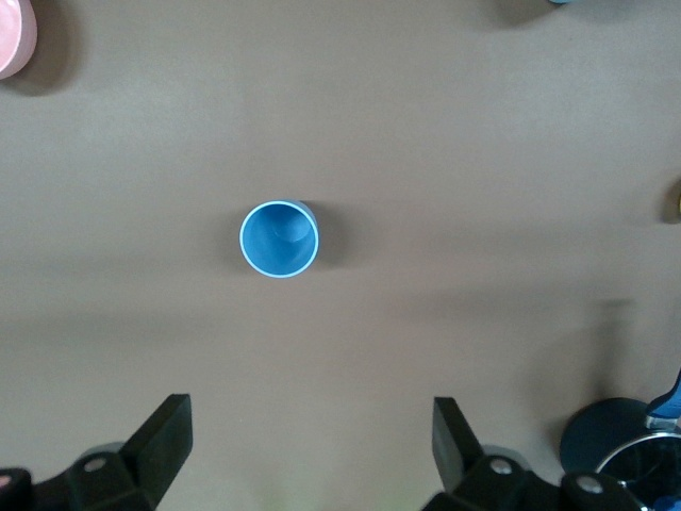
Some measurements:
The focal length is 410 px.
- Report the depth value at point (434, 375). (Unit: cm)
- 57cm
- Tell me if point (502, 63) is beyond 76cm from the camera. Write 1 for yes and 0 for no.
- 0
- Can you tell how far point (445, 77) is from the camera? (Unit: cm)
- 47cm
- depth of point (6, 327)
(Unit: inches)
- 22in
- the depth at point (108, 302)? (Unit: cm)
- 54cm
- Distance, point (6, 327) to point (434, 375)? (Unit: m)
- 0.58m
